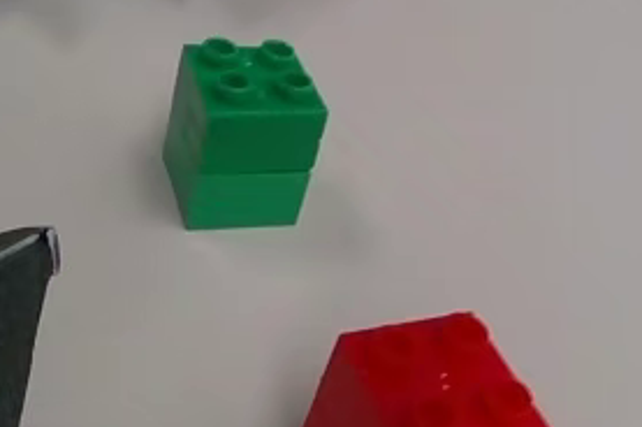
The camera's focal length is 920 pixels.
need width of the green cube located at [246, 103]
Report lengths in centimetres. Probably around 4.0 centimeters.
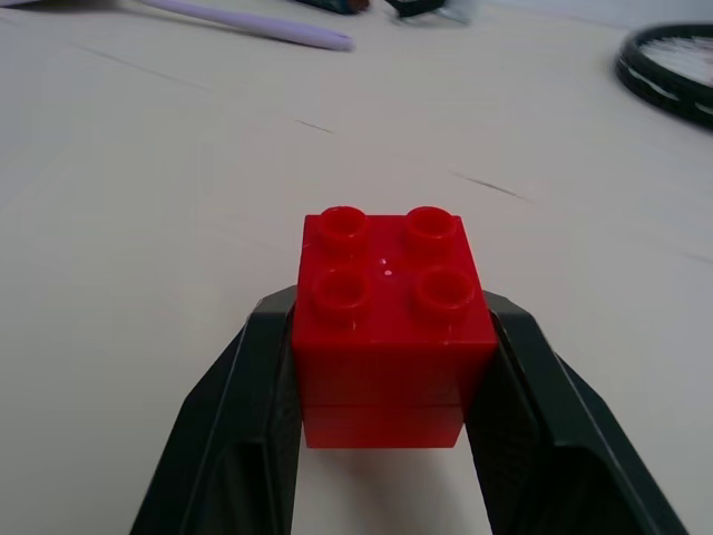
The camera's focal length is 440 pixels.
need width of the red cube located at [394, 334]
Report lengths in centimetres. Probably around 3.1 centimeters.
